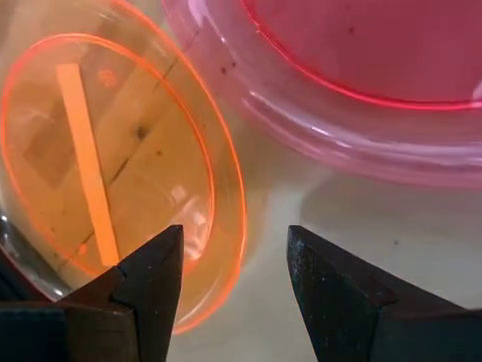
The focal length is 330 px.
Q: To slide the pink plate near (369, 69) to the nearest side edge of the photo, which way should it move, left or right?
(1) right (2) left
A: (1)
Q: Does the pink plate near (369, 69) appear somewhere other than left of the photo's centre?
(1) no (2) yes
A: (2)
